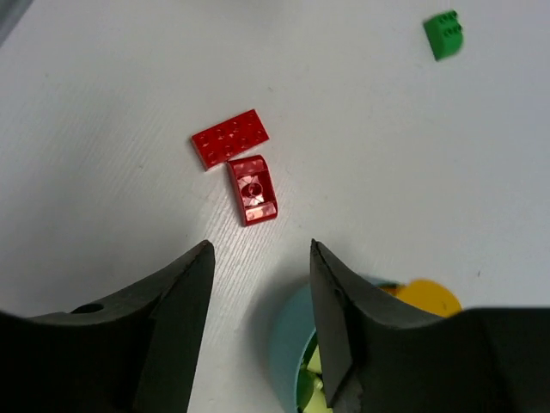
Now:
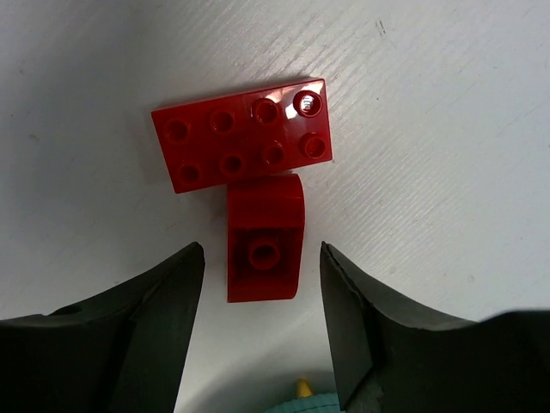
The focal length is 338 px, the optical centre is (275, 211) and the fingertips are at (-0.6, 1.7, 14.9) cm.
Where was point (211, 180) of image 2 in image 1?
[222, 158]
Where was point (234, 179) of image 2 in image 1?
[230, 156]
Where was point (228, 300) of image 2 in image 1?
[243, 225]
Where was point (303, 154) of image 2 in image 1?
[256, 138]
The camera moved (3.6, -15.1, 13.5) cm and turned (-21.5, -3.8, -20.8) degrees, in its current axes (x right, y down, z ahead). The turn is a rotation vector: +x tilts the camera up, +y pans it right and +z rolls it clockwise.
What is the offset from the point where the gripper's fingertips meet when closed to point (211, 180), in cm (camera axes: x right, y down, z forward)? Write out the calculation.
Match in image 1: (222, 158)
Lens distortion: small
With the camera's turn undone = (222, 158) rotated by (21.5, 3.8, 20.8) degrees = (289, 2)
Shift in y = 2 - 180 = -178 px
Pixels from centre = 2 - 211 = -209 px
Depth = (focal length · move down - pixels from centre · move ahead) / shift = (338 · (-15.1) - (-209) · 13.5) / (-178) = (-5103.8 - (-2821.5)) / (-178) = -2282.3 / (-178) = 12.8 cm
Right of the camera = (x - centre x) · depth / focal length = (211 - 275) · 12.8 / 338 = -2.4 cm
Down from the camera = (y - centre y) · depth / focal length = (180 - 211) · 12.8 / 338 = -1.2 cm
From the fingertips = (right, down, depth) - fingertips = (-2.4, -1.2, 12.8) - (-0.6, 1.7, 14.9) = (-1.8, -2.9, -2.1) cm
Between the fingers? no
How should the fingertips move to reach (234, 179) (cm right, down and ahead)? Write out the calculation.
Match in image 1: (230, 156)
Lens distortion: small
With the camera's turn undone = (230, 156) rotated by (21.5, 3.8, 20.8) degrees = (298, 3)
Shift in y = 3 - 179 = -176 px
Pixels from centre = 3 - 211 = -208 px
Depth = (focal length · move down - pixels from centre · move ahead) / shift = (338 · (-15.1) - (-208) · 13.5) / (-176) = (-5103.8 - (-2808)) / (-176) = -2295.8 / (-176) = 13.0 cm
Right of the camera = (x - centre x) · depth / focal length = (234 - 275) · 13.0 / 338 = -1.6 cm
Down from the camera = (y - centre y) · depth / focal length = (179 - 211) · 13.0 / 338 = -1.2 cm
From the fingertips = (right, down, depth) - fingertips = (-1.6, -1.2, 13.0) - (-0.6, 1.7, 14.9) = (-1.0, -2.9, -1.9) cm
Between the fingers? no
